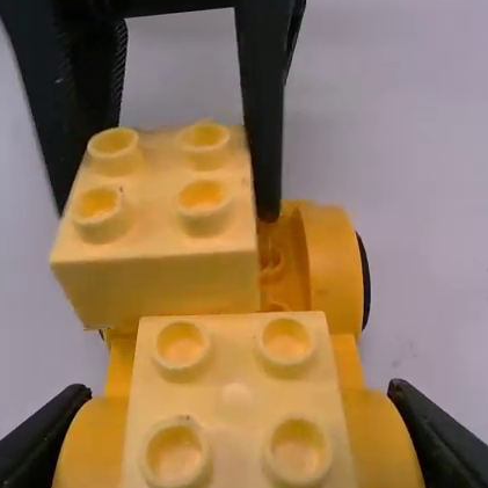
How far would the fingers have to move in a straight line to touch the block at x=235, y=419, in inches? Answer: The gap is 1.3 in.
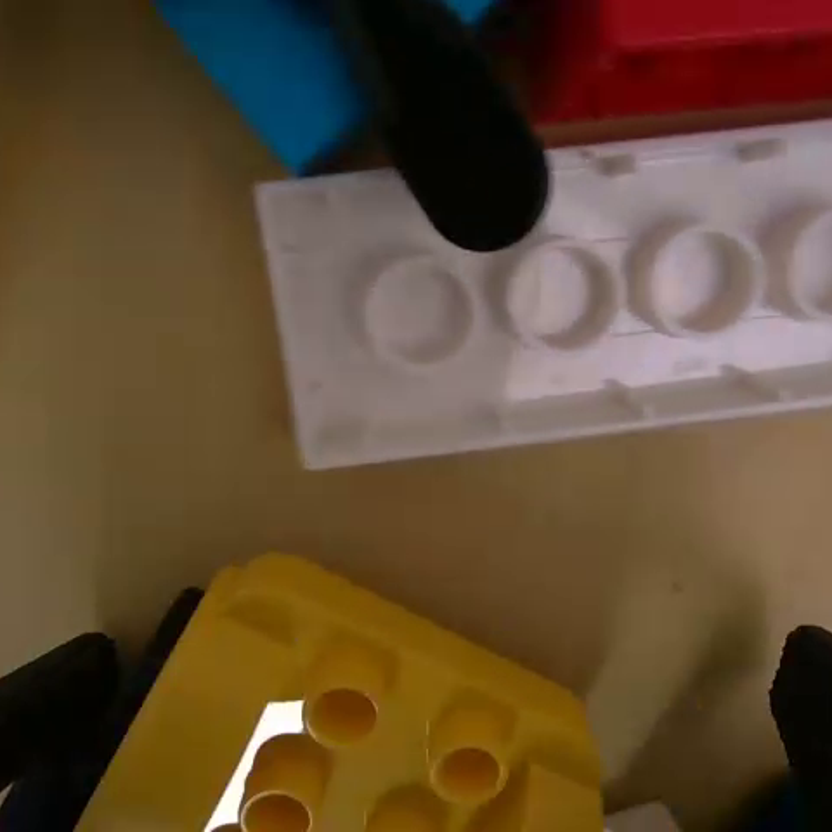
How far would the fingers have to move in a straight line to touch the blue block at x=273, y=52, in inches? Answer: The gap is 3.1 in.
